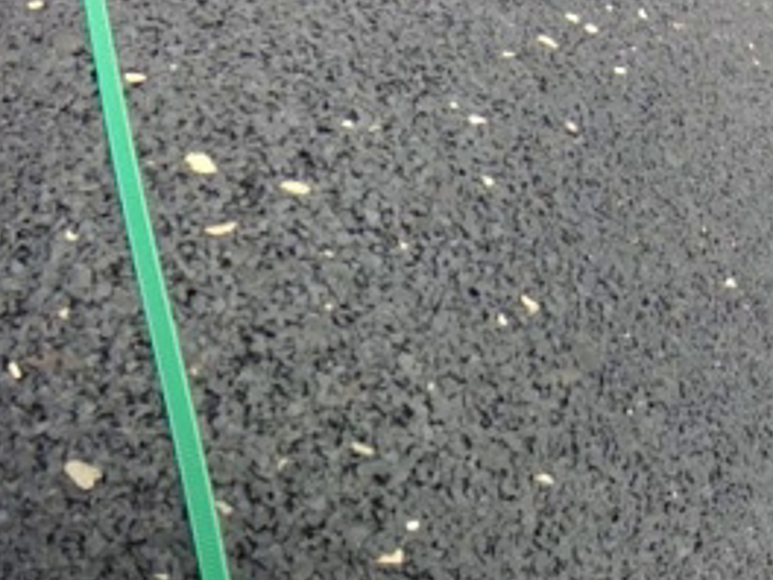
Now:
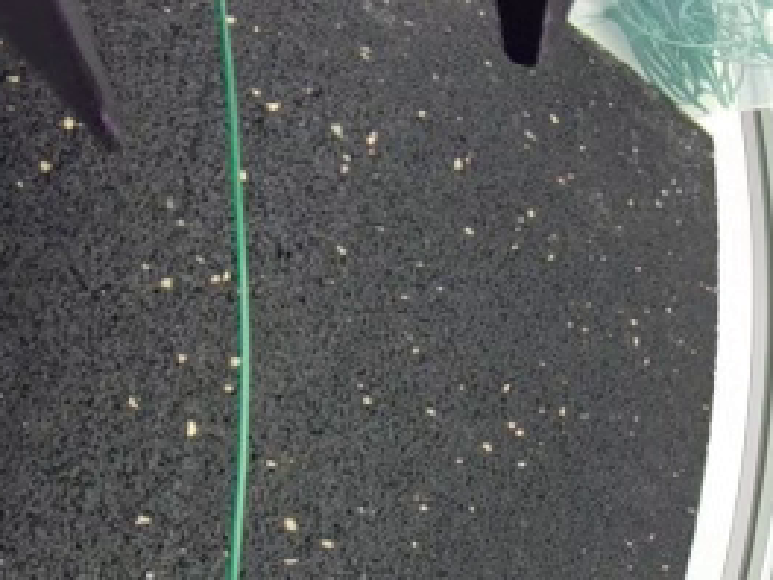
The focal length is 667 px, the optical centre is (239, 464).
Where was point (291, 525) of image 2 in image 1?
[203, 164]
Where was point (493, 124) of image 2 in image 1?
out of view
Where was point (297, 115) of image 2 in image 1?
out of view
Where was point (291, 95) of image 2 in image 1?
out of view
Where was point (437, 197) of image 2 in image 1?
out of view
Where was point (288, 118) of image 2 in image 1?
out of view
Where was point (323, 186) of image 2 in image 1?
out of view
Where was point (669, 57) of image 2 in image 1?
out of view
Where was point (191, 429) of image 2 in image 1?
out of view
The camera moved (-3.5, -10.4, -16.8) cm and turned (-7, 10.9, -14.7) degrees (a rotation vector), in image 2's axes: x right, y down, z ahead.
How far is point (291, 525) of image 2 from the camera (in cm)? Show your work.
Same point in image 1: (203, 164)
Lens distortion: too large to triangulate
Depth ≈ 28.3 cm
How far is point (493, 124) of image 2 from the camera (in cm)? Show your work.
Same point in image 1: out of view, so can't triangulate
Depth ≈ 30.6 cm
